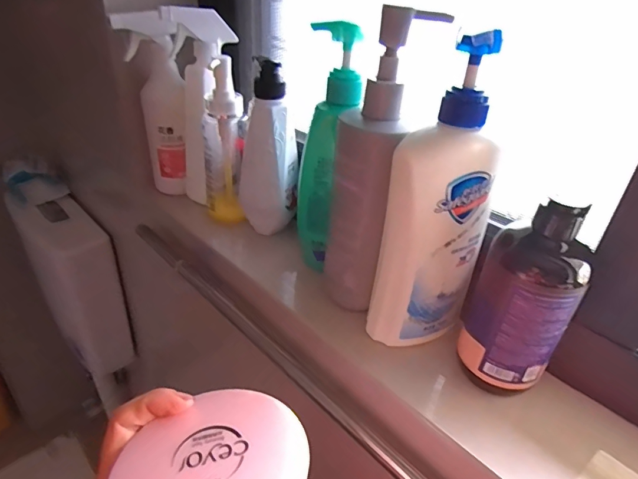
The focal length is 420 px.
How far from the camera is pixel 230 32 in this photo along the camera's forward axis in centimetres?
53.0

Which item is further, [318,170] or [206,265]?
[206,265]

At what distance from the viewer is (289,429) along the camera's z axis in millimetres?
245

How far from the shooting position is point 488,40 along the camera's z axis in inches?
10.57

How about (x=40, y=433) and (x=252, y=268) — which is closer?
(x=252, y=268)

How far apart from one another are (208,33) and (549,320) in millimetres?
483

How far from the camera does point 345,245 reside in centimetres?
40.9

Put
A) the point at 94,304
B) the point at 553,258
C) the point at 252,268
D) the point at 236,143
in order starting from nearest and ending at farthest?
the point at 553,258
the point at 236,143
the point at 252,268
the point at 94,304

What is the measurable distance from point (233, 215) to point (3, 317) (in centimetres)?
119.1

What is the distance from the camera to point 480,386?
1.198 ft

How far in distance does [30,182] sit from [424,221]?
88.7 cm

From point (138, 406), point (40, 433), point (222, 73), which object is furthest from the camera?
point (40, 433)

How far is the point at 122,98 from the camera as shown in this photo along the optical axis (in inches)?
36.46

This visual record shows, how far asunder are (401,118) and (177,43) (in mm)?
333

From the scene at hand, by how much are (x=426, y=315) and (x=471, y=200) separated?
11.2 centimetres

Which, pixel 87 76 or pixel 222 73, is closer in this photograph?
pixel 222 73

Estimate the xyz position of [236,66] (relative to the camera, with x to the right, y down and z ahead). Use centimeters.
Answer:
(-11.8, -24.6, 60.1)

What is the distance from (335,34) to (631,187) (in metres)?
0.268

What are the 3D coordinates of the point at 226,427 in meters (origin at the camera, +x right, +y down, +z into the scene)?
(-0.053, 0.107, 0.241)

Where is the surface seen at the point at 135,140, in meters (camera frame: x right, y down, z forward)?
(-0.471, -0.255, 1.083)

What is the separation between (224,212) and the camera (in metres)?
0.571

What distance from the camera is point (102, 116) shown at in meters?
0.973

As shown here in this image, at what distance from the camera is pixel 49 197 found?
90.8 cm
